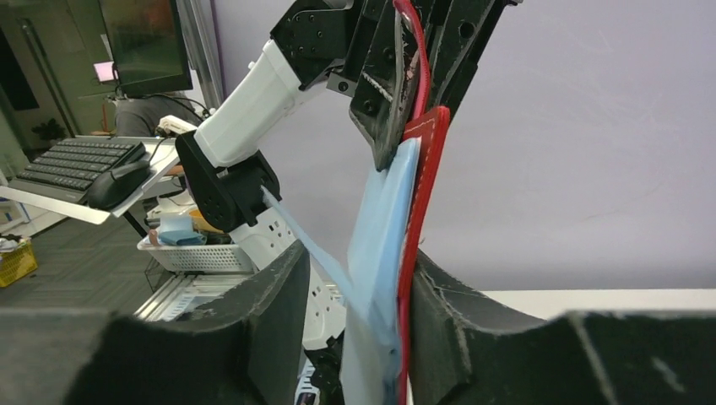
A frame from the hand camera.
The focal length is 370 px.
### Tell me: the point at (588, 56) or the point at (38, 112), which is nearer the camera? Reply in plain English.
The point at (588, 56).

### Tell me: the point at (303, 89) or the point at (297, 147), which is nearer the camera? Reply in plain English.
The point at (303, 89).

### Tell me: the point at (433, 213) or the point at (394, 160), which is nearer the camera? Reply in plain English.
The point at (394, 160).

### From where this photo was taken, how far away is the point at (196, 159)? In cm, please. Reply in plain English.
Approximately 42.6 cm.

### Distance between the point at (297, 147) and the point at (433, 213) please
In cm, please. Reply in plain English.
roughly 30.9 cm

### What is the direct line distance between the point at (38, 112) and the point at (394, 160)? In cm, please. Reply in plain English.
Roughly 563.0 cm.

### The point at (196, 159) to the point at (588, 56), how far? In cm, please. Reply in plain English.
About 61.5 cm, straight-line.

